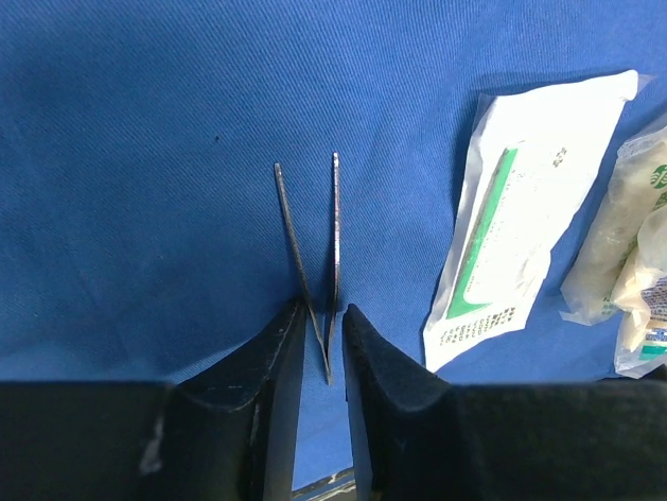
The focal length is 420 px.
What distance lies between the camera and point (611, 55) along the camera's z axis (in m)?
0.120

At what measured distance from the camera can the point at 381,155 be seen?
0.369 ft

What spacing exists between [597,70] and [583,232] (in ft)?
0.250

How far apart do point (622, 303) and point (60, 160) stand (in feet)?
0.664

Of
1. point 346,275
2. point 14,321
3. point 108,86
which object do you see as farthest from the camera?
point 346,275

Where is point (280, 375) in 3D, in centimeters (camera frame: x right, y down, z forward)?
(-1.1, 2.6, 8.6)

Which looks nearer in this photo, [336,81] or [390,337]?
[336,81]

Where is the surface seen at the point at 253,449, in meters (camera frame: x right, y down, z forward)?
(-0.012, 0.029, 0.060)

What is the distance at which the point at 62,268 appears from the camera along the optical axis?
97 millimetres

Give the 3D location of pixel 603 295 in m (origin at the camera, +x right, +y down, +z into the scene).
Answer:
(0.119, 0.020, 0.184)

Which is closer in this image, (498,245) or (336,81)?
(336,81)

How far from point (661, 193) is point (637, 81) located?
0.042 m

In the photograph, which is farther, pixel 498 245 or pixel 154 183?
pixel 498 245

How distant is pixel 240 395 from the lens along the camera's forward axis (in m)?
0.066

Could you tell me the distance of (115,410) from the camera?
0.032 m

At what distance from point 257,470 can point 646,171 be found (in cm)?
16.2

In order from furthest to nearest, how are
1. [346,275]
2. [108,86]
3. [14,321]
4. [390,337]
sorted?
1. [390,337]
2. [346,275]
3. [14,321]
4. [108,86]

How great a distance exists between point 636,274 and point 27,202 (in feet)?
0.665

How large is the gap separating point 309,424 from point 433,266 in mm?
98

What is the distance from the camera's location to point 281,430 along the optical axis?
0.297 ft

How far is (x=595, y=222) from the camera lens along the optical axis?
171 millimetres

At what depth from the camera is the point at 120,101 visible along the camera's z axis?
0.263 ft

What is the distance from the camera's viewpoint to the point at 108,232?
9.6 cm
